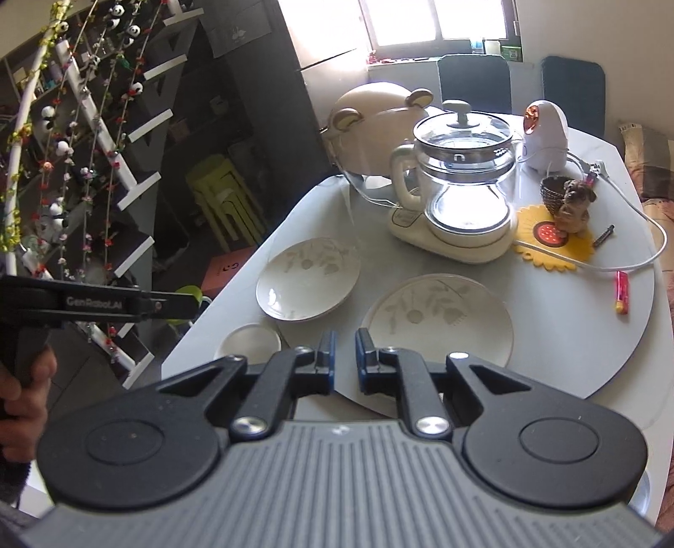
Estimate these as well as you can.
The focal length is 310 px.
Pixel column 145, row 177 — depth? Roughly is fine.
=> 122 centimeters
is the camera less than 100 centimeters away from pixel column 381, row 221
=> Yes
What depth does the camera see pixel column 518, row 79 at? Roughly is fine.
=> 125 centimeters
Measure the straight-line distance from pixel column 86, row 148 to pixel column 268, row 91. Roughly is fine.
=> 100 centimeters
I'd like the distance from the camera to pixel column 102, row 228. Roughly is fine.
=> 114 centimeters
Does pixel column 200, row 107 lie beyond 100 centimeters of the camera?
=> Yes
